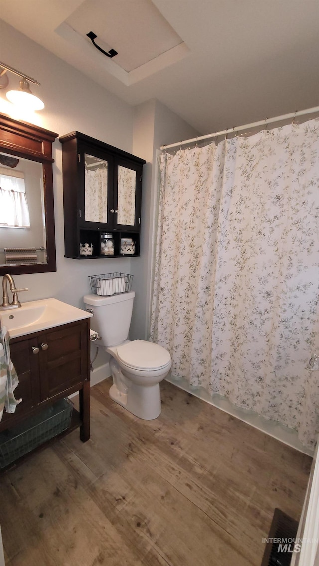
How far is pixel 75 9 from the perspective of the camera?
1135 millimetres

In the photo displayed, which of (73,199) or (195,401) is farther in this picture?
(195,401)

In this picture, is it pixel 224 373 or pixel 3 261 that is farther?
pixel 224 373

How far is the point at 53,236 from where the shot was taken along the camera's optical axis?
1.55 metres

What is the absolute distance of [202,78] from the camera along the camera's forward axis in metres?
1.56

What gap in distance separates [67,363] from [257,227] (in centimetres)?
141

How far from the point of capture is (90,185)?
62.7 inches

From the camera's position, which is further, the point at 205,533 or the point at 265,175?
the point at 265,175

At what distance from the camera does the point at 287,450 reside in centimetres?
151

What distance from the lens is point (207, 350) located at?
1.83 meters

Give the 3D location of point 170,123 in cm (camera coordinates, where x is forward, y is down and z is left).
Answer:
(196, -135, -9)

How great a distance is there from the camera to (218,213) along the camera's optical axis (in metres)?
1.63

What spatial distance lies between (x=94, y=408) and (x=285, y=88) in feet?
9.00

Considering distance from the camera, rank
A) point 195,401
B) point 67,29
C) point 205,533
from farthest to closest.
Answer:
point 195,401
point 67,29
point 205,533

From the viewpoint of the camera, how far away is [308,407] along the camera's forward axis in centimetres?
138

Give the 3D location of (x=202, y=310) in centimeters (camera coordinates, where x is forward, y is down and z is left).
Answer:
(179, 22, -33)

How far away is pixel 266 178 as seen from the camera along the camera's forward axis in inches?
55.8

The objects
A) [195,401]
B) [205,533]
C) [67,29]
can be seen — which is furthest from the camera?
[195,401]

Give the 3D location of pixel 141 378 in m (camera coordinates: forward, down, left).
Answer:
(1.54, 0.64, 0.12)

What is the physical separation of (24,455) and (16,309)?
779 millimetres

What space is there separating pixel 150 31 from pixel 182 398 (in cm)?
247

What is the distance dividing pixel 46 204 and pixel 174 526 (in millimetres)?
1874

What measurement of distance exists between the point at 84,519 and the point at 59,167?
1970mm
